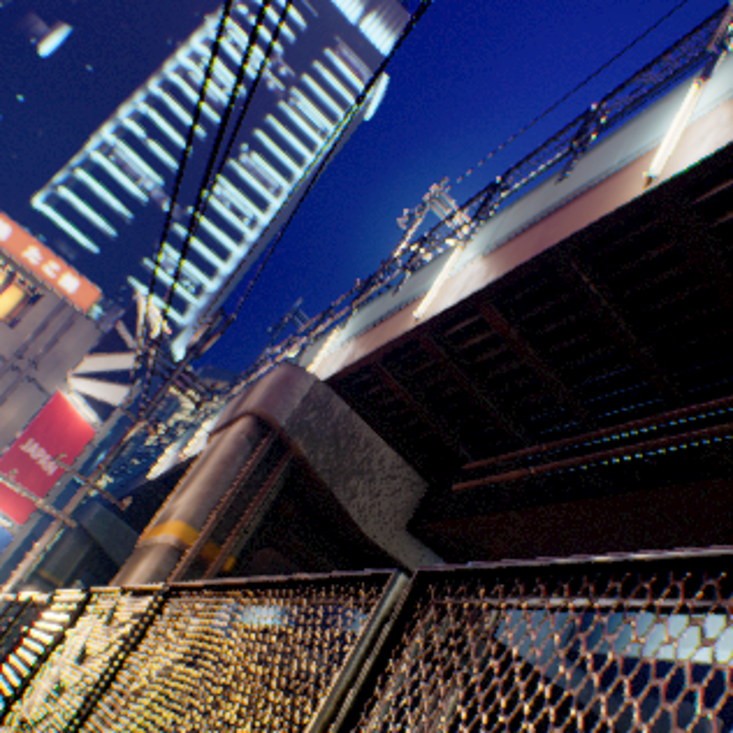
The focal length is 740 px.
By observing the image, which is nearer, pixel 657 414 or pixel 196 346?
pixel 657 414

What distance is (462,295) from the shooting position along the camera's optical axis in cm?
1230

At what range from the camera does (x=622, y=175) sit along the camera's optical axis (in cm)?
1021

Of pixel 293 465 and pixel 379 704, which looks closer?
pixel 379 704

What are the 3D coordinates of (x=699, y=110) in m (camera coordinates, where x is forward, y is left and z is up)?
(9.54, -4.03, 2.98)

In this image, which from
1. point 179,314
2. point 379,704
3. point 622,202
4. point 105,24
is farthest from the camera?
point 105,24

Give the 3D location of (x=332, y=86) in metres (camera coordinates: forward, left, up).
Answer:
(71.18, 2.83, 23.85)

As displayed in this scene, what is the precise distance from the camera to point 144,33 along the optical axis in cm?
6338

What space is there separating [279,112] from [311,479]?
187 ft

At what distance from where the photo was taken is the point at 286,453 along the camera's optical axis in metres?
15.9

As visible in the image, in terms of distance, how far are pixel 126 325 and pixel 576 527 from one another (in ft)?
65.5

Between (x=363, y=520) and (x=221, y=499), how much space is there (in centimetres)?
309

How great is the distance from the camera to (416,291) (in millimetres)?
14970

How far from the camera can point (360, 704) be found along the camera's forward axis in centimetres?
150

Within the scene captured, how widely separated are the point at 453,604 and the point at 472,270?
459 inches

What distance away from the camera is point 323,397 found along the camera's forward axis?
16.3 meters

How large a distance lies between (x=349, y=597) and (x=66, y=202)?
5959cm

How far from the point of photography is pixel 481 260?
42.1 feet

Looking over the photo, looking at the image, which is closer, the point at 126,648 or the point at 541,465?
the point at 126,648

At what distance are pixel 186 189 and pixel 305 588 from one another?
2449 inches

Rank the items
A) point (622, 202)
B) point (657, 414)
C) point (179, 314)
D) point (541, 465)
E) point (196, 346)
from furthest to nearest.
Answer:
point (179, 314)
point (196, 346)
point (541, 465)
point (657, 414)
point (622, 202)

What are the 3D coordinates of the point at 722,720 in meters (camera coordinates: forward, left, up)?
(21.21, -11.07, -10.97)

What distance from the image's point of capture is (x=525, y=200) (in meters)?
13.1
